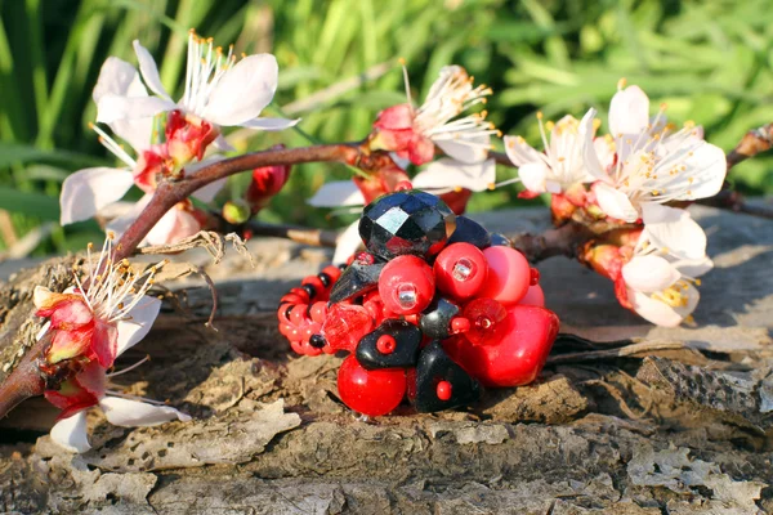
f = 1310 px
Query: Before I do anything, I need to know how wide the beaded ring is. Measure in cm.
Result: Close to 3.7 cm.
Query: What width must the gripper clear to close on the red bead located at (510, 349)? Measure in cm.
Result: 1.4 cm or so.
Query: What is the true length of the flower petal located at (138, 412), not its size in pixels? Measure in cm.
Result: 1.3 cm end to end.
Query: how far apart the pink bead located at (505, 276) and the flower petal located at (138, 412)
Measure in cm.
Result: Around 5.4 cm, point to point.
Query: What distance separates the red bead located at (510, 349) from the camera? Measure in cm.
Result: I'd say 18.0 cm.
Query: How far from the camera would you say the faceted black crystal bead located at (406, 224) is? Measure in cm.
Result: It's roughly 17.5 cm from the lens.
